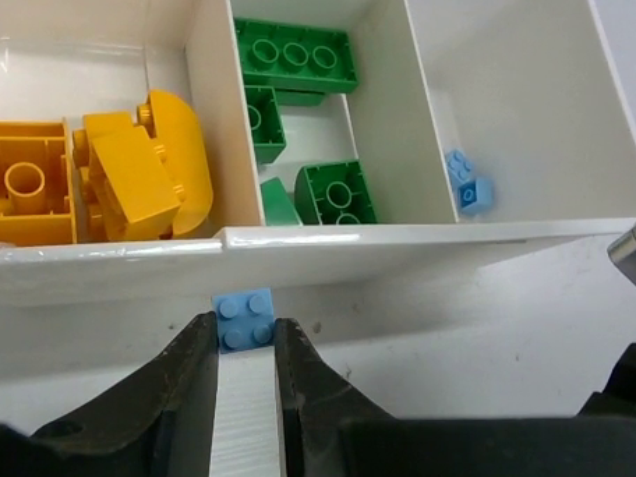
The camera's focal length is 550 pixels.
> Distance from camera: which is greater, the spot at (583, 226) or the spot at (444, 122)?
the spot at (444, 122)
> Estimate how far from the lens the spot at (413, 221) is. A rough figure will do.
25 centimetres
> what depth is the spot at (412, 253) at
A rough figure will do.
21 centimetres
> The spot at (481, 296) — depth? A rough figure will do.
31 centimetres
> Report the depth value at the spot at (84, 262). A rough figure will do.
14 centimetres
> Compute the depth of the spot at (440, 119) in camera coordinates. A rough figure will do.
33 centimetres
